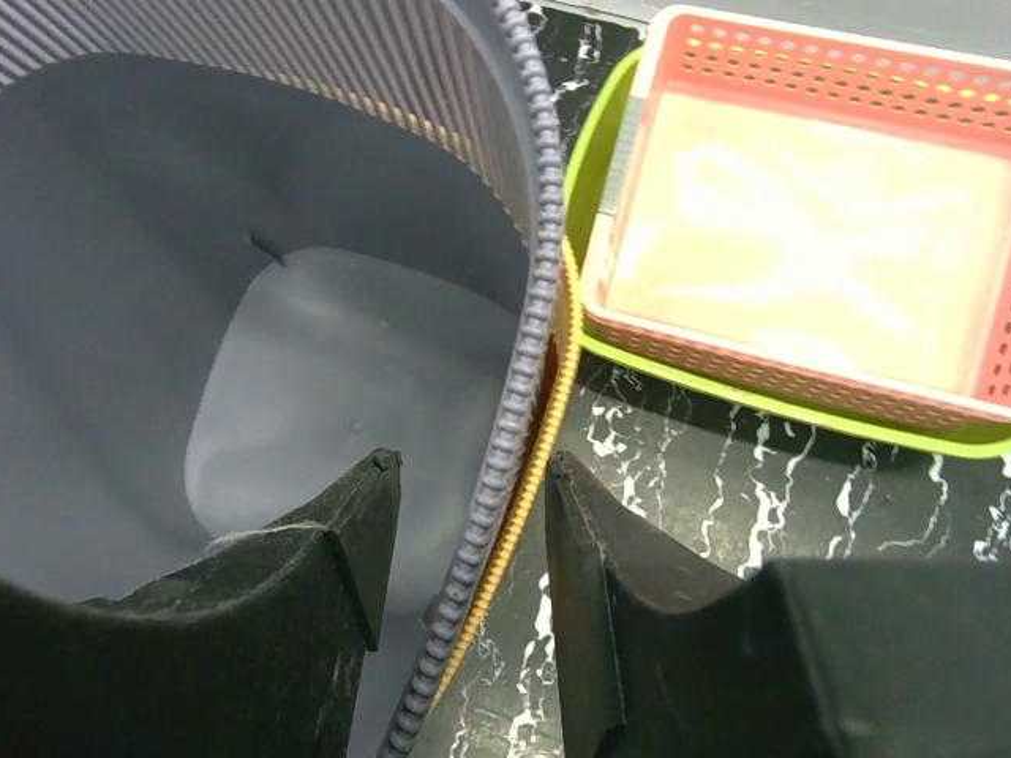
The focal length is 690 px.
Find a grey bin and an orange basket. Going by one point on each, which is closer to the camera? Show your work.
Grey bin: at (184, 201), depth ≈ 32.5 cm
Orange basket: at (1002, 135), depth ≈ 46.7 cm
Depths: 32.5 < 46.7
Closer to the camera: grey bin
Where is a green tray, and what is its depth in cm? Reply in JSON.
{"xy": [983, 441], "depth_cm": 43.6}
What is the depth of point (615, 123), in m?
0.53
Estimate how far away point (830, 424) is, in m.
0.45
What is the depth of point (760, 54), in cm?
46.2
